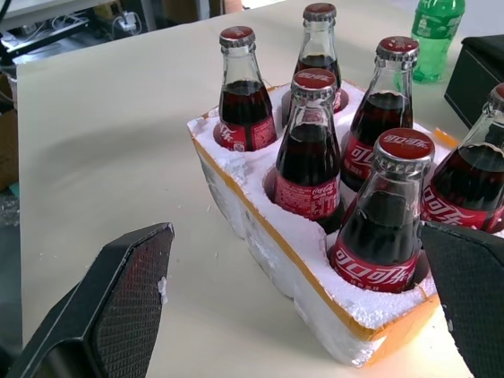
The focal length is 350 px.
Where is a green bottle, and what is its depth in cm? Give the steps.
Position in the image: (438, 36)
Edges: (411, 35), (451, 43)
Size in pixels = √((451 - 411)² + (43 - 35)²) = 41 px
Physical size ≈ 5.6 cm
Depth = focal length · physical size / size in pixels = 350 · 5.6 / 41 = 47.8 cm
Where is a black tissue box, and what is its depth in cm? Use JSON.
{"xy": [499, 58], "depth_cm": 40.4}
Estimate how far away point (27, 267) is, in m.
0.36
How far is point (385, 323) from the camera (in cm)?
19.7
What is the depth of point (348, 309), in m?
0.20
